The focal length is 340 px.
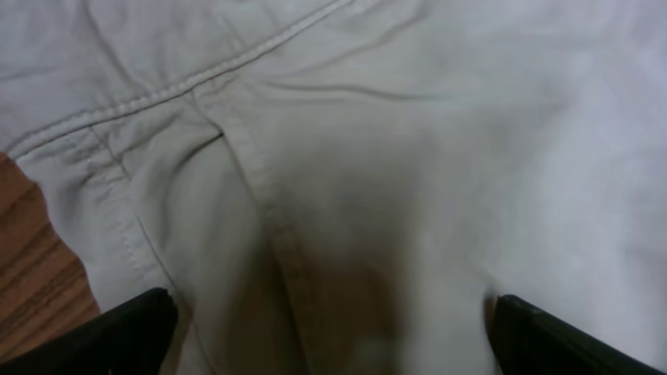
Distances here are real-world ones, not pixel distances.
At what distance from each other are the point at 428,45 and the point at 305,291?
0.331ft

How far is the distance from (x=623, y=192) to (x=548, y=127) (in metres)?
0.034

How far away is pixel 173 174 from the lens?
0.123 metres

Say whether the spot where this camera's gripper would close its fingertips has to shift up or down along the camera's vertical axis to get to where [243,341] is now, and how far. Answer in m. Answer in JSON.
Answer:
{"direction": "down", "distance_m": 0.018}

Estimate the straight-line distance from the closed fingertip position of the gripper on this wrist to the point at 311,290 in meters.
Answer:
0.024

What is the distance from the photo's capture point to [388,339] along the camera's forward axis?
113mm

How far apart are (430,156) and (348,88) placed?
1.55 inches

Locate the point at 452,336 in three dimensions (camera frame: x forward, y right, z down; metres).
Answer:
(0.110, 0.039, 0.049)

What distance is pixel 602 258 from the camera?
0.114 metres

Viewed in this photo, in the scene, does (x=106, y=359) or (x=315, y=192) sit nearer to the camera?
(x=106, y=359)

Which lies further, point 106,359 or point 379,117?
point 379,117

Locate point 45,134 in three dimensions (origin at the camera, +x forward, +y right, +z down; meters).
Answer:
(0.124, -0.107, -0.020)

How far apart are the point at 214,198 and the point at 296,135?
0.037m

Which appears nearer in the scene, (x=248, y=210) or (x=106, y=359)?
(x=106, y=359)

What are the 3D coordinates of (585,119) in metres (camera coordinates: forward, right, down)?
(0.122, 0.091, -0.025)

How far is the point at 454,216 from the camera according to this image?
4.63 inches

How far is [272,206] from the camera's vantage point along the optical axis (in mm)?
121

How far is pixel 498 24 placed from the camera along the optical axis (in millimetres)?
127

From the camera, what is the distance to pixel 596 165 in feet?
0.395

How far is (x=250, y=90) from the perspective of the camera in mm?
126

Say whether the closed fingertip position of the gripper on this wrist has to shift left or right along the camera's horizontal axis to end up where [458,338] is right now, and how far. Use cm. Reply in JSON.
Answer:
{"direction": "right", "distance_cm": 4.1}

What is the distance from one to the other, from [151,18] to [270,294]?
11.4cm

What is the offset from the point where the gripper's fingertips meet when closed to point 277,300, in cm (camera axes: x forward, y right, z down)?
(2.2, -1.9, 0.5)

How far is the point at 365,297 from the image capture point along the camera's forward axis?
116 mm

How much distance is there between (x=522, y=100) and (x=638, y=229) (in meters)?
0.060
